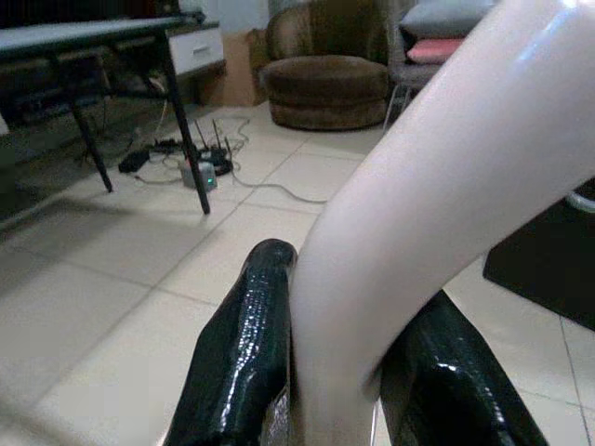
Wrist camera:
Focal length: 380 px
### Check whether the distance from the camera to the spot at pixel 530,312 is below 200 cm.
yes

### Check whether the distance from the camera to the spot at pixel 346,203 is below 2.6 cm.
no

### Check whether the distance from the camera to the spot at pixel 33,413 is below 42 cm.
no

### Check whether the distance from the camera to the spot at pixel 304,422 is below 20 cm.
yes

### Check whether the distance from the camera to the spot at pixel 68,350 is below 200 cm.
yes

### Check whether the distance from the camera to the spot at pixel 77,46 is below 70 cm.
no

